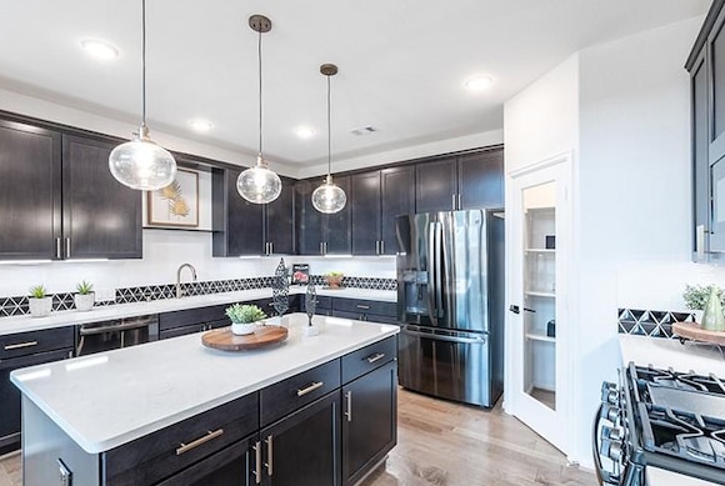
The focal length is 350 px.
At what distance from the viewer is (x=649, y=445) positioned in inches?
38.6

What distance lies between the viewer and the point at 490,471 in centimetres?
228

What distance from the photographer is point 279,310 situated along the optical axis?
226cm

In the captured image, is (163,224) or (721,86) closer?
(721,86)

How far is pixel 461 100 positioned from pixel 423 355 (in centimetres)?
243

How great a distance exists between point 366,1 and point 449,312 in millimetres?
2586

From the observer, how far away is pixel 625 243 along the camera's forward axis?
220 centimetres

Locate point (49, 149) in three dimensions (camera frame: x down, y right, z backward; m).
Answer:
(-0.76, -2.53, -2.83)

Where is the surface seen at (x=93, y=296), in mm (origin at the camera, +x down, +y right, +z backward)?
(483, -2410, -3107)

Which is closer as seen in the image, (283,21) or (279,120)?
(283,21)

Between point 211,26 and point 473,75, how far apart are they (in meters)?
1.82

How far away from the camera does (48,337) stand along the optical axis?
2584 mm

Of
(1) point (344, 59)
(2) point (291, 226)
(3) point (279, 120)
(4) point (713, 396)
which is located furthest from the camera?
(2) point (291, 226)

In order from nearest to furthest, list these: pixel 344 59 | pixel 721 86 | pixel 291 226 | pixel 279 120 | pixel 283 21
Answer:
pixel 721 86 < pixel 283 21 < pixel 344 59 < pixel 279 120 < pixel 291 226

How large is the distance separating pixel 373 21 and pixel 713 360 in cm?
250

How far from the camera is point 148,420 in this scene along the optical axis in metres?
1.09

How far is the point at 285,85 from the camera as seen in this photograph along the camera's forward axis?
279 cm

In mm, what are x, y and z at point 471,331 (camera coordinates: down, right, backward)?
(827, 1015, -3262)

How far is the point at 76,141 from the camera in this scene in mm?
2987

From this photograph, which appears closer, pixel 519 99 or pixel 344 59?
pixel 344 59

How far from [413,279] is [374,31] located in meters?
2.27

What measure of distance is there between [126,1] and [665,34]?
3044 mm

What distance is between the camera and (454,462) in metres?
2.37
